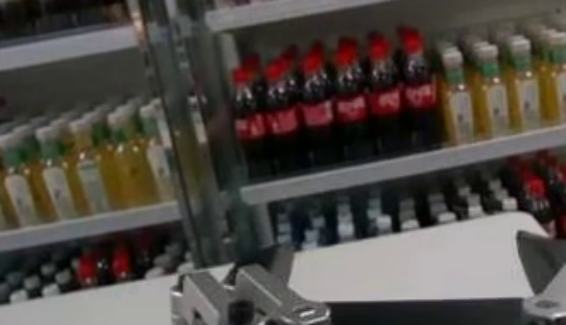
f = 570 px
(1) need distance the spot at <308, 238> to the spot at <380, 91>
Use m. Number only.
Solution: 0.364
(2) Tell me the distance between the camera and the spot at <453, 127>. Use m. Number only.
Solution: 1.125
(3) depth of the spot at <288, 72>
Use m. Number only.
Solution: 1.177
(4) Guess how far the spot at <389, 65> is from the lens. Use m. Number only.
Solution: 1.128
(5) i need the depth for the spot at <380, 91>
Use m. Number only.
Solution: 1.130
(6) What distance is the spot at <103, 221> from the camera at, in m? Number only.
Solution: 1.241
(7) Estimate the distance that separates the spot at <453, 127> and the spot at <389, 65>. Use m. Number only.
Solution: 0.184
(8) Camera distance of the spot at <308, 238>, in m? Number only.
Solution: 1.265
